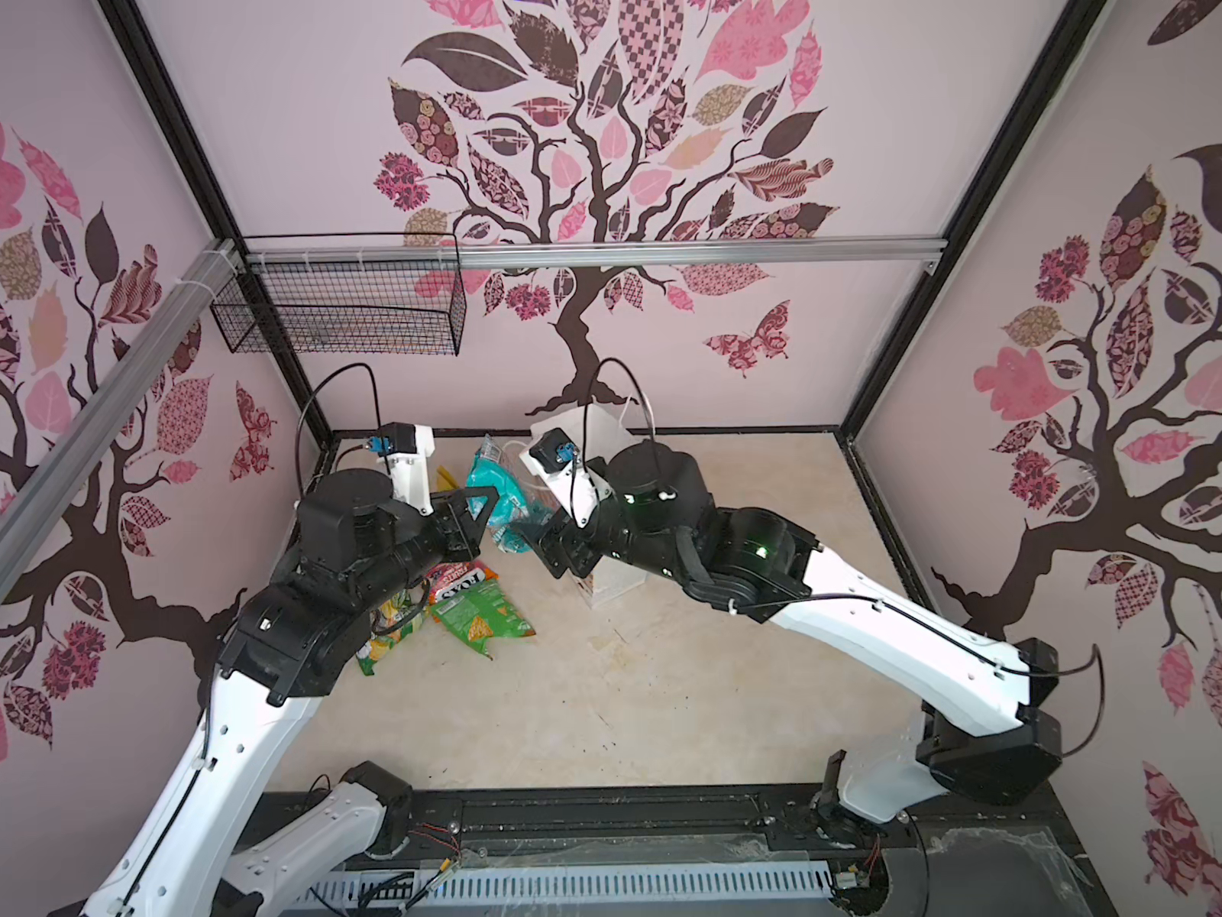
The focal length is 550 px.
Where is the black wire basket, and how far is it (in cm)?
(389, 296), 109.2 cm
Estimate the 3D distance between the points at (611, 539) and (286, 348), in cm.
86.3
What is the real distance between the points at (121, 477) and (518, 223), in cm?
68.3
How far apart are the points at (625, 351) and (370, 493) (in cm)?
81.2
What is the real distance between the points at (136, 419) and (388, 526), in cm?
52.8
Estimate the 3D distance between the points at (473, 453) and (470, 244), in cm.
48.9
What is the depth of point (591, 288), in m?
1.03
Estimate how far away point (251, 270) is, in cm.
93.5
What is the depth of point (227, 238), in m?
0.88
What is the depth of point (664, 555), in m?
0.47
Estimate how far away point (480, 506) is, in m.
0.60
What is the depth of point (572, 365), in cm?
116.6
